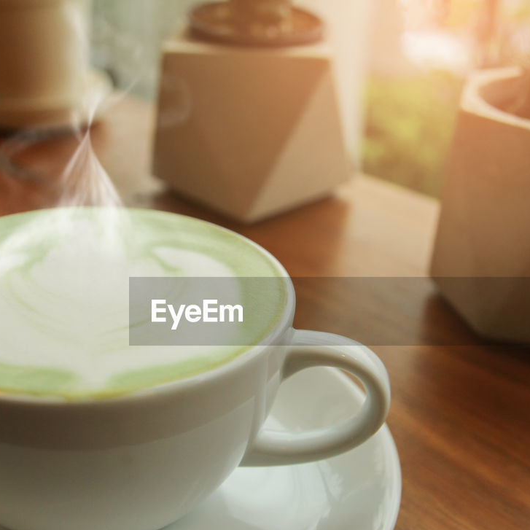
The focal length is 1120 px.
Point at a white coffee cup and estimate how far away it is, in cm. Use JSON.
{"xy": [122, 436], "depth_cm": 25.9}
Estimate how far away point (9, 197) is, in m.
0.49
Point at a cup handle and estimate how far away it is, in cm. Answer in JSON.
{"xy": [341, 429], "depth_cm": 29.6}
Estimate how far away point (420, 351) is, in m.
0.39
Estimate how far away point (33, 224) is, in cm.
31.8
